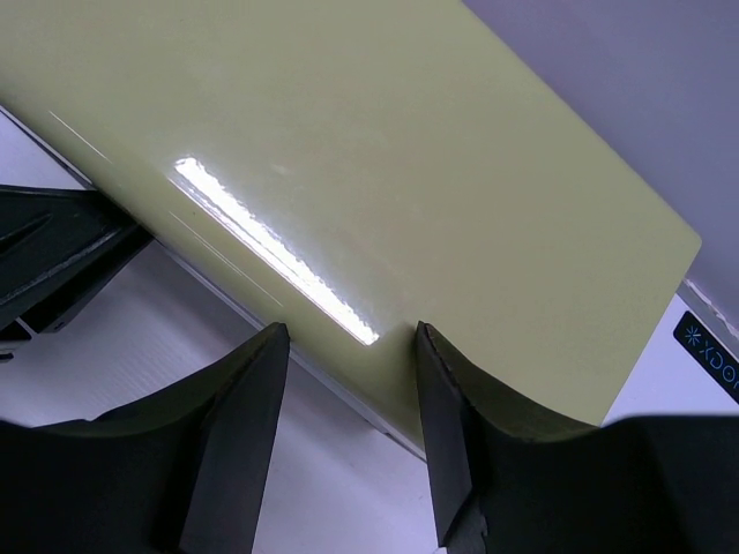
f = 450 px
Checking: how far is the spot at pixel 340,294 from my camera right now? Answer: 147 millimetres.
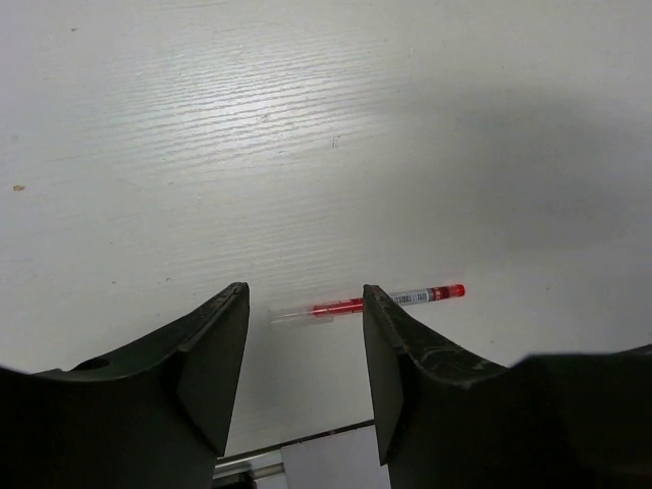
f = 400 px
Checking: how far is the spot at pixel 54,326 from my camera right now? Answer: 254 millimetres.
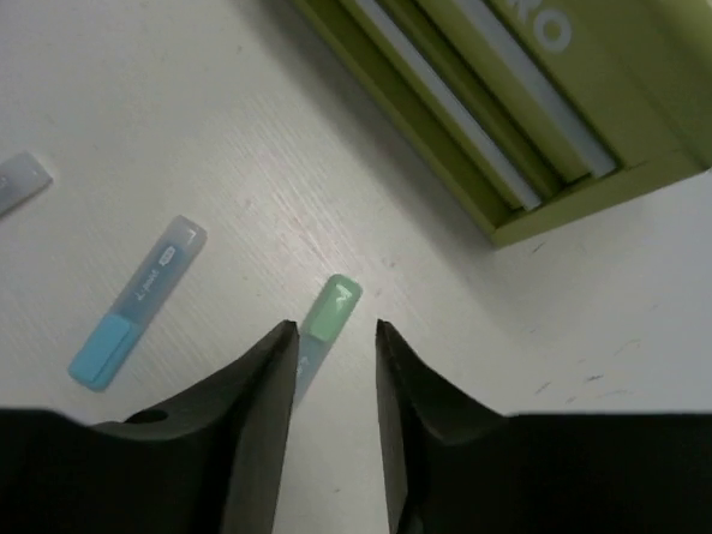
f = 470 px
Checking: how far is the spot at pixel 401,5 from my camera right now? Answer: 266 millimetres.
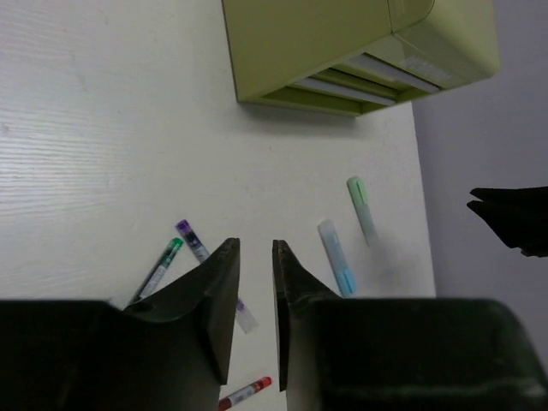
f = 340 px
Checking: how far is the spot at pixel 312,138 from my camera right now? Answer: 471 millimetres.
